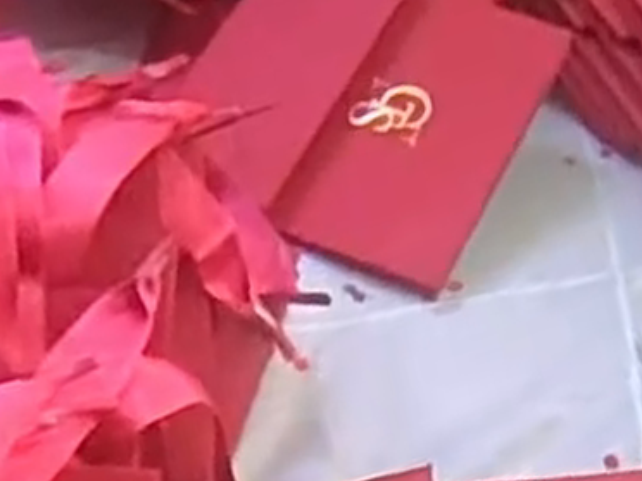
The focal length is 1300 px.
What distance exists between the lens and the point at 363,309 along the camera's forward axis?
479 millimetres

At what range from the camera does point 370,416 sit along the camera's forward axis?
0.436m

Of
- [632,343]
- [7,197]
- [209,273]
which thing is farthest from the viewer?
[632,343]

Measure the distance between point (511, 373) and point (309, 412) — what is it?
0.248 ft

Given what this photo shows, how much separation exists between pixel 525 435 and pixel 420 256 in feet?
0.285

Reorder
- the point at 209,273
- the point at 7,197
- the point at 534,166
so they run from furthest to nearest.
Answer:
the point at 534,166
the point at 209,273
the point at 7,197

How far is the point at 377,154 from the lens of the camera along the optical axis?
514mm

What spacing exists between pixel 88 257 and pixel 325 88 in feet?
0.705

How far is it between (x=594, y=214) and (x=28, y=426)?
0.963 ft

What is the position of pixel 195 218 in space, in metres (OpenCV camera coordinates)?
(-0.039, -0.007, 0.413)

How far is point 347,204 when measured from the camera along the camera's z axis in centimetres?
50.1

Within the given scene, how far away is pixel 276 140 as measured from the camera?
514mm

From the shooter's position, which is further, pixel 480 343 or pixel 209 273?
pixel 480 343

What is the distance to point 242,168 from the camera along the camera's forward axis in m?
0.504

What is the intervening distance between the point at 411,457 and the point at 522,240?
124 millimetres

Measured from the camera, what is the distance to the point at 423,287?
0.486 meters

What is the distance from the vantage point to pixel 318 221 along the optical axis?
495 mm

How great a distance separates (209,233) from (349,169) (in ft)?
0.353

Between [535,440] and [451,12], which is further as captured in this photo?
[451,12]

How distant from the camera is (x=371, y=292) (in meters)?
0.484

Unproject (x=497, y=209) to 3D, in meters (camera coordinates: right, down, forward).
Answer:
(0.072, -0.013, 0.526)

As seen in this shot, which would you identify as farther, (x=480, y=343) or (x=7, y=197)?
(x=480, y=343)

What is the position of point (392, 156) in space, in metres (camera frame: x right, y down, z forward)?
(0.028, -0.033, 0.513)
